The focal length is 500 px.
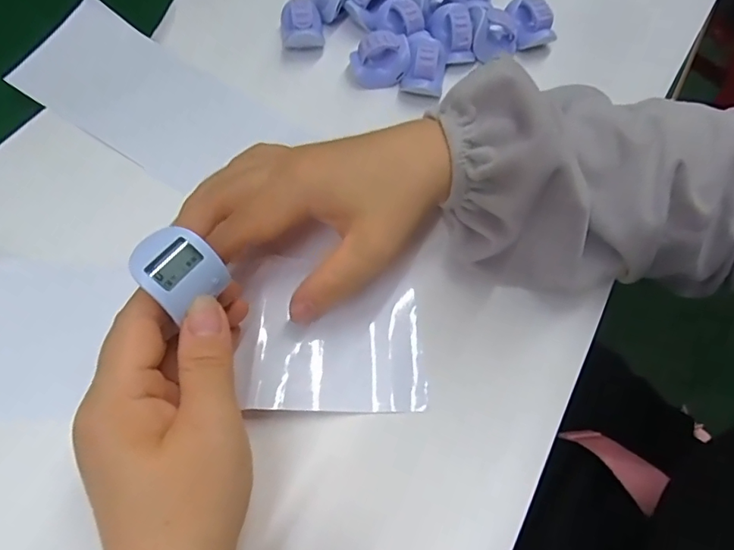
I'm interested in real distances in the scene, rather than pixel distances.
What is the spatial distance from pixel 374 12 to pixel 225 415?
1.041 feet

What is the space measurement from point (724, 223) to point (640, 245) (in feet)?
0.150

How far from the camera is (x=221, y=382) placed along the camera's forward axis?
198mm

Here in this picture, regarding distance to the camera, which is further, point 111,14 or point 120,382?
point 111,14

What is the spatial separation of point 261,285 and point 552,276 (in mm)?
162

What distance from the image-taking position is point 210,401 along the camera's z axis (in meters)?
0.191

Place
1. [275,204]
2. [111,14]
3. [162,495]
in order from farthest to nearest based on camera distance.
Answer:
[111,14] > [275,204] > [162,495]

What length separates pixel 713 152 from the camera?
0.261 meters

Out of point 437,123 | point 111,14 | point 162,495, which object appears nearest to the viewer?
point 162,495

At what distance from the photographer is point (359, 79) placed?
35.6 centimetres

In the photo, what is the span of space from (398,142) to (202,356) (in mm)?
145

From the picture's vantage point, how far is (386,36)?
1.128 feet

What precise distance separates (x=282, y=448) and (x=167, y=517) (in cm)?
8.1

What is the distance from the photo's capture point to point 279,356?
0.850ft

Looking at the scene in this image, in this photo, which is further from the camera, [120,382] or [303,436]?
[303,436]

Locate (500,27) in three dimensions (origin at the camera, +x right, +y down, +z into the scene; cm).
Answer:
(9.7, -17.9, 36.4)

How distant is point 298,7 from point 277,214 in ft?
0.658

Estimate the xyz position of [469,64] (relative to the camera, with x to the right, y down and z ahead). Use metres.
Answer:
(0.076, -0.157, 0.373)

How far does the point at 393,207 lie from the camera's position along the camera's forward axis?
23.9 centimetres

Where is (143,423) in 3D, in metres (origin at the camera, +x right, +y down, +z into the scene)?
(-0.080, 0.053, 0.180)

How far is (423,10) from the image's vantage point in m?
0.366

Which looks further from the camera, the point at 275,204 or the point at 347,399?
the point at 347,399

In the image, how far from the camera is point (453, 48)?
1.188 feet
